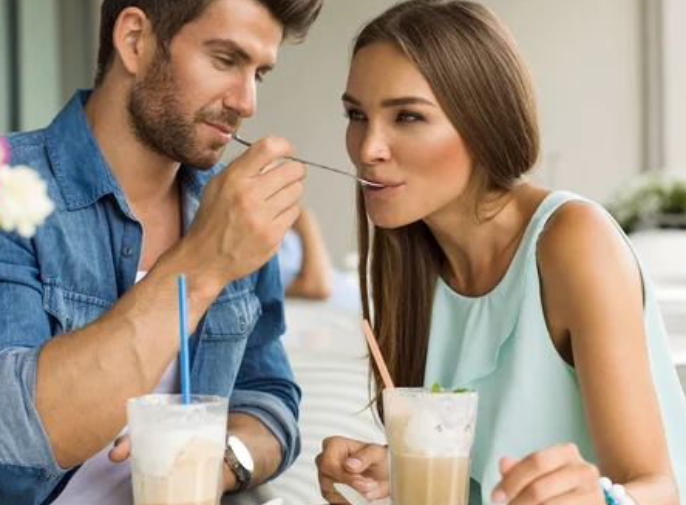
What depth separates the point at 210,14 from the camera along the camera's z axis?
1.98 metres

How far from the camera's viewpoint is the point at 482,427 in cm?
169

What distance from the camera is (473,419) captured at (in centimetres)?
125

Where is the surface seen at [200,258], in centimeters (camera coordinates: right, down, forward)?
(-19, 1, 156)

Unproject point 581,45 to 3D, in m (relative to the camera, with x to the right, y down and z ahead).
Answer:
(1.92, -1.67, 9.45)

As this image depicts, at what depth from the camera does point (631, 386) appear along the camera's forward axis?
147cm

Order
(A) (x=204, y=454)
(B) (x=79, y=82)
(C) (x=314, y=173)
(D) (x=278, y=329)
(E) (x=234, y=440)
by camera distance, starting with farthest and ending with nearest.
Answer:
(C) (x=314, y=173)
(B) (x=79, y=82)
(D) (x=278, y=329)
(E) (x=234, y=440)
(A) (x=204, y=454)

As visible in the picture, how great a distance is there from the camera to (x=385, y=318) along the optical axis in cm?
195

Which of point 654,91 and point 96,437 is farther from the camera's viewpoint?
point 654,91

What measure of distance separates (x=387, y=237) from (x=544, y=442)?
1.53 feet

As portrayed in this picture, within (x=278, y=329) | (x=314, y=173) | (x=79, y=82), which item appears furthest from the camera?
(x=314, y=173)

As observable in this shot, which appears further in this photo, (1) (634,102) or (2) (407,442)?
(1) (634,102)

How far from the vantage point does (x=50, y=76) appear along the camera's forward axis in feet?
22.5

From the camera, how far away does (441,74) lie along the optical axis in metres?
1.72

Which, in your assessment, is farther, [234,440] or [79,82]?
[79,82]

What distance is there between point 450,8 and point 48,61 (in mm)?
5451

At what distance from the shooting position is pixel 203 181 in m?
2.10

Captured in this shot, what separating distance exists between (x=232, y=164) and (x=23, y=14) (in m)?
5.08

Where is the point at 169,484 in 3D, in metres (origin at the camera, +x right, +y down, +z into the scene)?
(-0.16, 0.22, 1.11)

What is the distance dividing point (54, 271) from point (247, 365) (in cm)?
46

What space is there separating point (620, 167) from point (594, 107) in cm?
53

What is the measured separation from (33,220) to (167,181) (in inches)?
52.6

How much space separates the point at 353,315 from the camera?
418 cm
